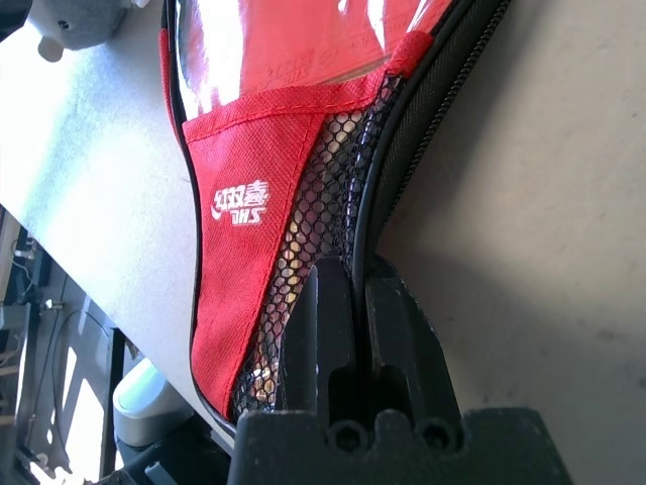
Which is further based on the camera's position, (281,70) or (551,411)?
(281,70)

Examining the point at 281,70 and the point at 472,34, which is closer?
the point at 472,34

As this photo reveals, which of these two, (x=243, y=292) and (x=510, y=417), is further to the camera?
(x=243, y=292)

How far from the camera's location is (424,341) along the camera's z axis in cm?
8.6

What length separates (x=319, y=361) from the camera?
0.268 feet

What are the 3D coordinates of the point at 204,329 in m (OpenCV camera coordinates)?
(-0.044, 0.034, 0.156)

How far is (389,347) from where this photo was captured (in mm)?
85

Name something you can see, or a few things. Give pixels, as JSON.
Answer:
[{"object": "black mesh", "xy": [293, 254]}]

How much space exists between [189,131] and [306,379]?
141 mm

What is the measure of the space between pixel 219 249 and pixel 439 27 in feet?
0.35

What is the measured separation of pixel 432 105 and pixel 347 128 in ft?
0.09

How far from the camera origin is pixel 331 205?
12.4 centimetres

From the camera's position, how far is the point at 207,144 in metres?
0.17

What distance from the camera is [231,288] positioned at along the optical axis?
0.15m

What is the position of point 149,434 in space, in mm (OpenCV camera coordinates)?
(-155, 179, 367)

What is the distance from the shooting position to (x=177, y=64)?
0.679 feet

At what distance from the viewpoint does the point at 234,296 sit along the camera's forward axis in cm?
14.6

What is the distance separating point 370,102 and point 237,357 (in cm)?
9.5
